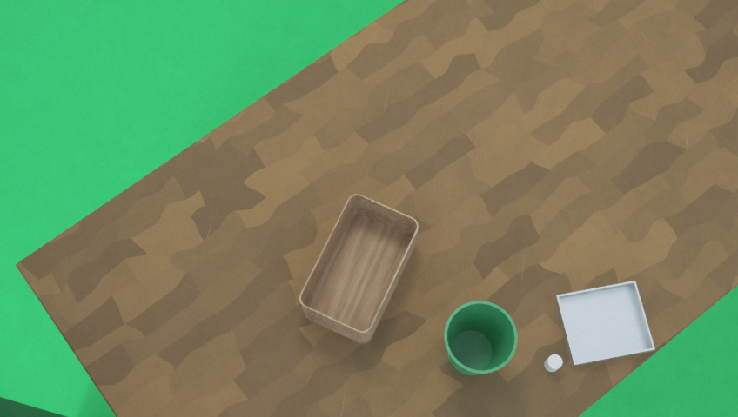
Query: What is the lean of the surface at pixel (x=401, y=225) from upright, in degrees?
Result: 0
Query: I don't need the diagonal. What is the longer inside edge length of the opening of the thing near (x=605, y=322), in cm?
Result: 9
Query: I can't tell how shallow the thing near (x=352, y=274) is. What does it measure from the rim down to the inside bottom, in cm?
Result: 7
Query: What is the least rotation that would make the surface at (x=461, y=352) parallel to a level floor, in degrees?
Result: 0
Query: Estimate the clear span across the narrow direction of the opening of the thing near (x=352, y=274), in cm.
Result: 8
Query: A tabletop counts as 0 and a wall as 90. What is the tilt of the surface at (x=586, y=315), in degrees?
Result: 0
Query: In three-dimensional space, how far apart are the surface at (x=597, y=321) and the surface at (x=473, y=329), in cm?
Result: 14
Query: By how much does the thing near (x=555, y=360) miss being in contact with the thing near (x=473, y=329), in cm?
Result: 5
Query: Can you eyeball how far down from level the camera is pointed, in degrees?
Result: 72
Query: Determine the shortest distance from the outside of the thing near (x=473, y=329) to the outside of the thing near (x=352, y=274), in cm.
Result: 7
